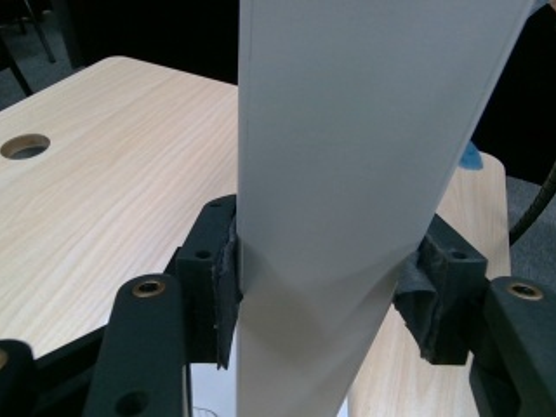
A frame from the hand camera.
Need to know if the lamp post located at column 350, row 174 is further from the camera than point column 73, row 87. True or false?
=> False
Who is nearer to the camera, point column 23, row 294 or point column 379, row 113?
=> Point column 379, row 113 sits closer.
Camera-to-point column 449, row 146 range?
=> Looks like 2.8 in.
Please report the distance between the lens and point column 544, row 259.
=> 50.3 in or so.
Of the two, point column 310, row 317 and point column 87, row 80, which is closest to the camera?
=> Point column 310, row 317, I think.
